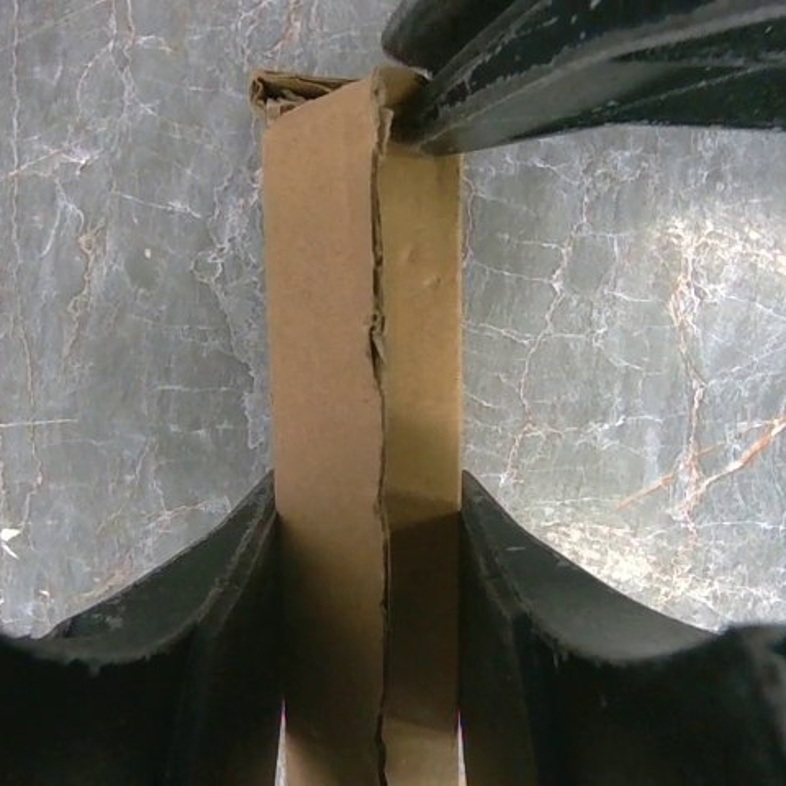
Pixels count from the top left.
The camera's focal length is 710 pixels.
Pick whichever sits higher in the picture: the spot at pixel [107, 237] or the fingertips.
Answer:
In the picture, the spot at pixel [107, 237] appears higher than the fingertips.
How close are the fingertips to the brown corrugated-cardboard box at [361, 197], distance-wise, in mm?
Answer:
Something like 69 mm.
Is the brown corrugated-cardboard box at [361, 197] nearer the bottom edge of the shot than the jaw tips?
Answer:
No.
